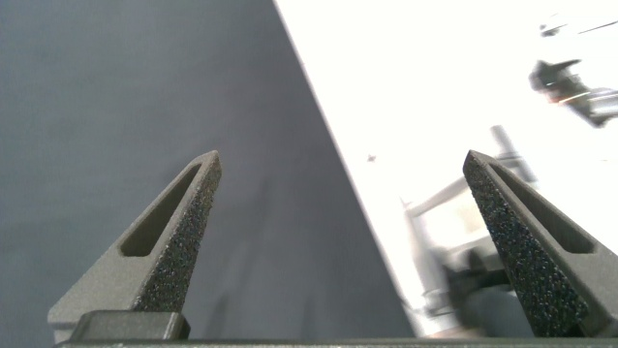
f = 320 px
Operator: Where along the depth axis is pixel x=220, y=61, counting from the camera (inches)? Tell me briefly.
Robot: Close to 20.4 in.
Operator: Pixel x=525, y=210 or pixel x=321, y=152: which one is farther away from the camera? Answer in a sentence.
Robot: Pixel x=321, y=152 is further.
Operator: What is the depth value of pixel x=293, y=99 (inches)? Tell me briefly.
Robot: Approximately 20.6 in.
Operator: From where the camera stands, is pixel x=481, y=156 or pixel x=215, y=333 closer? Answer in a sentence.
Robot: I'd say pixel x=481, y=156.
